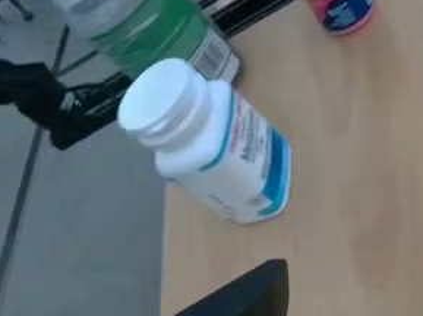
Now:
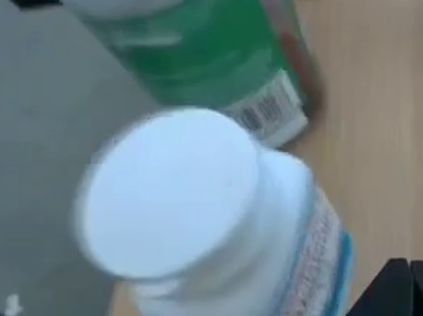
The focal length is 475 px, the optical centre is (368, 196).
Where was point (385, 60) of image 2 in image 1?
[282, 44]
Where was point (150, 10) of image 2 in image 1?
[121, 27]
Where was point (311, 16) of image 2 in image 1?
[235, 39]
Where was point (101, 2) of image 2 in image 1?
[96, 30]
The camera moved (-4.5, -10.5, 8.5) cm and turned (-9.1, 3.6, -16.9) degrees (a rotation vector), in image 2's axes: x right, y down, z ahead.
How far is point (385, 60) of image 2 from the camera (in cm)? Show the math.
In image 1: (282, 44)
Lens distortion: small
Corrected for the turn = (282, 44) rotated by (9.1, -3.6, 16.9) degrees = (308, -71)
Parallax in y = -71 - 60 = -131 px
Pixels from centre = -71 - 196 = -267 px
Depth = (focal length × move down - pixels from centre × move ahead) / parallax = (475 × (-10.5) - (-267) × 8.5) / (-131) = (-4987.5 - (-2269.5)) / (-131) = -2718 / (-131) = 20.7 cm
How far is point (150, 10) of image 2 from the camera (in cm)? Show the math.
In image 1: (121, 27)
Lens distortion: small
Corrected for the turn = (121, 27) rotated by (9.1, -3.6, 16.9) degrees = (138, -151)
Parallax in y = -151 - 10 = -161 px
Pixels from centre = -151 - 196 = -347 px
Depth = (focal length × move down - pixels from centre × move ahead) / parallax = (475 × (-10.5) - (-347) × 8.5) / (-161) = (-4987.5 - (-2949.5)) / (-161) = -2038 / (-161) = 12.7 cm
